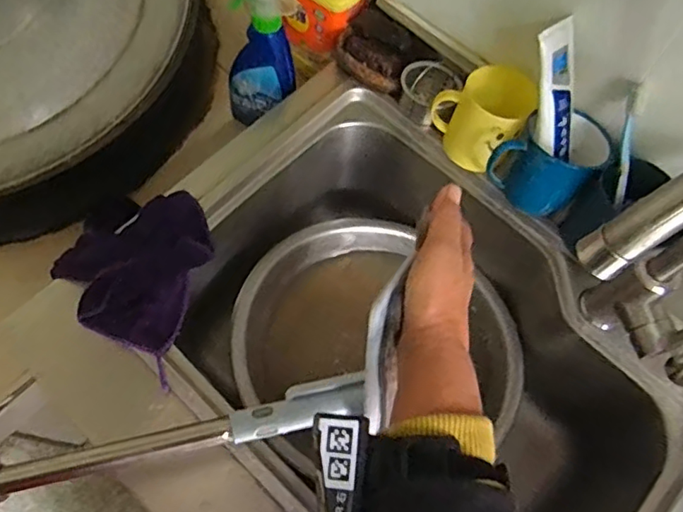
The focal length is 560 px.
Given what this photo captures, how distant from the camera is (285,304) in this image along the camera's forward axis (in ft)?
2.46

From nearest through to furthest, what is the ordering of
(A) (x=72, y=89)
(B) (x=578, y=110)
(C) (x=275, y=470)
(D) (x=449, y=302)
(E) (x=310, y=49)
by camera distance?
1. (D) (x=449, y=302)
2. (C) (x=275, y=470)
3. (B) (x=578, y=110)
4. (A) (x=72, y=89)
5. (E) (x=310, y=49)

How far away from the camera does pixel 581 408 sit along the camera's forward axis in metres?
0.73

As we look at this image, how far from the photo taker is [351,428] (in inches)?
13.06

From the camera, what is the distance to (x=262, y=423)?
0.46 metres

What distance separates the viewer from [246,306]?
2.235 feet

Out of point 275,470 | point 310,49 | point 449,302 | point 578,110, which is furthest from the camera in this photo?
point 310,49

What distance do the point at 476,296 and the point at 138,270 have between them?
1.450 feet

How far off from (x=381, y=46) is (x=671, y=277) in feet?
1.34

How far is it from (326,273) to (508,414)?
293mm

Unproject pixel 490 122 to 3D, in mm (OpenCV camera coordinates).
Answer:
(159, -143, 615)

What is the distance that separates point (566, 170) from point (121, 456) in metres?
0.50

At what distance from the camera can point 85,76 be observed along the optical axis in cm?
68.6

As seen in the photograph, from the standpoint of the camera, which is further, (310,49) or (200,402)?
(310,49)

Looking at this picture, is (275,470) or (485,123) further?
(485,123)

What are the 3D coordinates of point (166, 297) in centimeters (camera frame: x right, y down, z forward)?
(-18.9, 4.5, 60.0)

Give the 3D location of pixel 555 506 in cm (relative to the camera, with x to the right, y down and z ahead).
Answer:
(25.8, 30.4, 68.3)

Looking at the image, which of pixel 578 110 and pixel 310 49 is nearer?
pixel 578 110

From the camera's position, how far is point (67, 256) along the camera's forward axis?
60.0 centimetres

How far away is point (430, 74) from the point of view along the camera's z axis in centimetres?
69.4

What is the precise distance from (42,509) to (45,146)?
947 mm

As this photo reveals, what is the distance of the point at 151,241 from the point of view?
0.58 meters

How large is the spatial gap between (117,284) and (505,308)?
1.547ft
